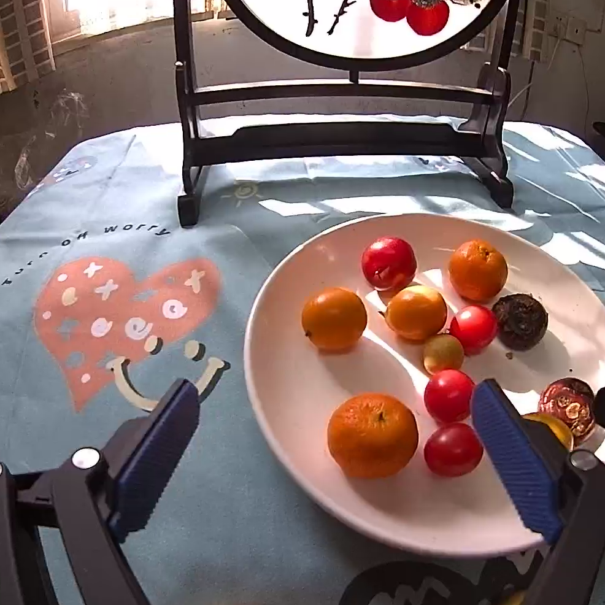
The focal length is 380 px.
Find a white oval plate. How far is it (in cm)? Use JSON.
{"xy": [497, 515], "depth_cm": 15.3}
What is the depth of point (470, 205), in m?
0.378
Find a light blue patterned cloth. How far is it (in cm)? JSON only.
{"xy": [89, 319], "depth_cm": 23.4}
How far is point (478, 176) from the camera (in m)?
0.435
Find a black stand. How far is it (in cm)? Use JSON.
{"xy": [343, 135], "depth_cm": 39.2}
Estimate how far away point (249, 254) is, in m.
0.298
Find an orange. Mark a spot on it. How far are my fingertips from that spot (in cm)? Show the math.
Where the fingertips would meet: at (333, 376), depth ≈ 13.1 cm
Orange: at (334, 318), depth ≈ 22.2 cm
Forward = object depth - fingertip depth = 22.2 - 13.1 = 9.1 cm
Right of the fingertips ≈ 0.1 cm
Down from the fingertips ≈ -1.1 cm
Total distance = √(forward² + right² + down²) = √(9.1² + 0.1² + (-1.1)²) = 9.2 cm
